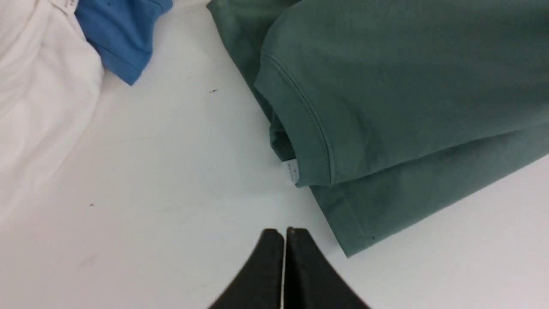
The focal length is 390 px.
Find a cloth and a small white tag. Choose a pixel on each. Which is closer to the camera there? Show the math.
Cloth: pixel (399, 84), depth ≈ 28.4 cm
Small white tag: pixel (290, 166), depth ≈ 32.3 cm
Comparison: 28.4 < 32.3
Closer: cloth
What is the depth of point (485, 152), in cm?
29.0
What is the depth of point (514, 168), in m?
0.289
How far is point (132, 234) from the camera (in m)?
0.332
